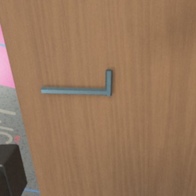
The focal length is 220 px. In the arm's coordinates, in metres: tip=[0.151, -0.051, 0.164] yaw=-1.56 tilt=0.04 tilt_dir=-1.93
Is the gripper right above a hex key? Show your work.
Hex key: at (84, 91)
Spot straight below the gripper: (119, 77)
Error right in the picture ≈ -0.036 m
Error up in the picture ≈ -0.011 m
Picture right, in the arm's axes = (cos(yaw), sin(yaw)) = (cos(-1.56), sin(-1.56)) = (0.011, -1.000)
Picture up, in the arm's axes = (-sin(yaw), cos(yaw)) = (1.000, 0.011)
Move = error right × picture right + error up × picture up = -0.036 × (0.011, -1.000) + (-0.011) × (1.000, 0.011) = (-0.011, 0.036) m
Goal = tip + move = (0.151, -0.051) + (-0.011, 0.036) = (0.140, -0.015) m
Distance to move = √((-0.011)² + 0.036²) = 0.038 m
Lined up (within 0.02 m)? 0.038 ≥ 0.02, so no
